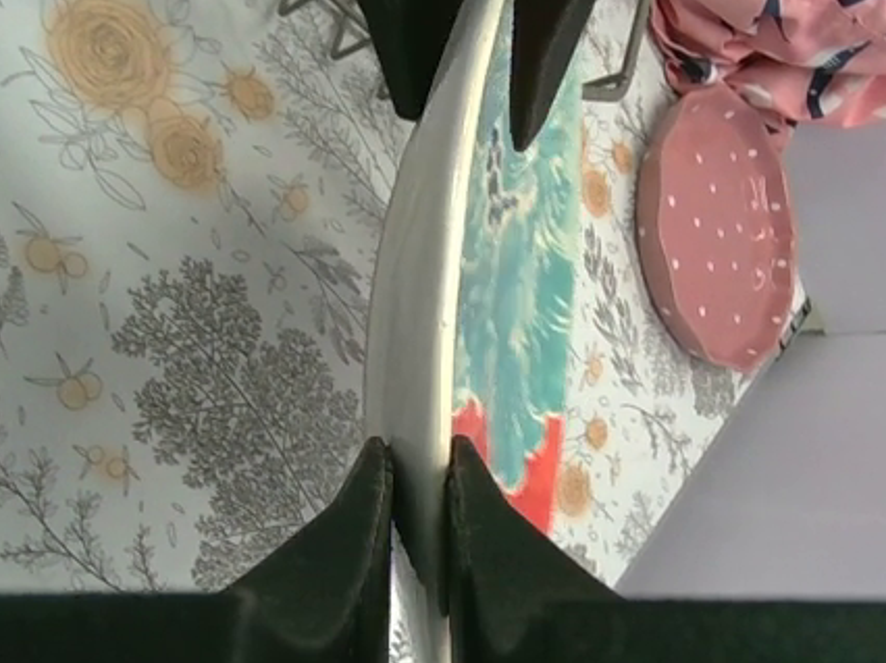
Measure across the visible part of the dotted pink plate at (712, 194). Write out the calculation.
Real span ~ 18.9 cm
Opposite edges: (715, 84), (715, 362)
Span in pixels = 362 - 84 = 278 px
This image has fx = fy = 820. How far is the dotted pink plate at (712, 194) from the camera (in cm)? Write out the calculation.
Depth = focal length * real span / span in pixels = 820 * 18.9 / 278 = 55.7 cm
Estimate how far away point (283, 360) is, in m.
0.334
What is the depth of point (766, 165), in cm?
61.3
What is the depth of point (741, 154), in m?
0.597
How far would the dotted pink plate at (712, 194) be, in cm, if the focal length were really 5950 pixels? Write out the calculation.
Depth = focal length * real span / span in pixels = 5950 * 18.9 / 278 = 404.5 cm
